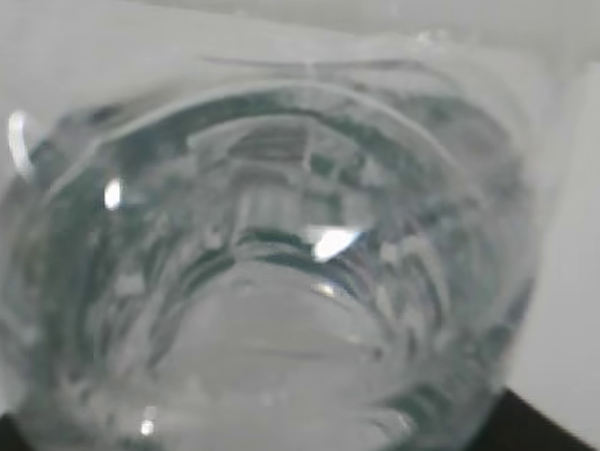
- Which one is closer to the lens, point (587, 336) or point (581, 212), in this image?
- The nearer to the camera, of point (587, 336) and point (581, 212), is point (587, 336).
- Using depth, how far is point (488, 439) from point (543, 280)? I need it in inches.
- In the real scene, point (488, 439) and point (543, 280) are separated by 7.8 inches, point to point.
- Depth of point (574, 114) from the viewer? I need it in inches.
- The estimated depth of point (574, 114) from the camera is 14.1 inches.
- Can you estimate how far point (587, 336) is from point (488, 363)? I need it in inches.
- A string stretched from point (488, 363) to point (587, 336) would measure 1.5 inches.
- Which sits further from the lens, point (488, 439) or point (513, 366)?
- As for point (513, 366) and point (488, 439), the farther away is point (513, 366).
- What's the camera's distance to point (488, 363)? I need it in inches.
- From the lens, point (488, 363) is about 9.2 inches away.
